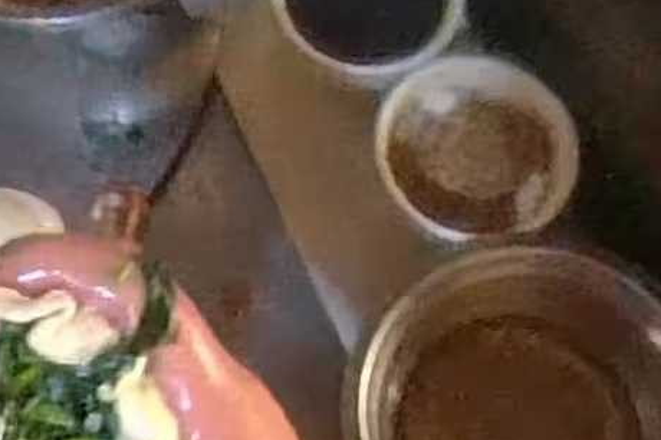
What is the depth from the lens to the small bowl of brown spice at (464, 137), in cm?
52.2
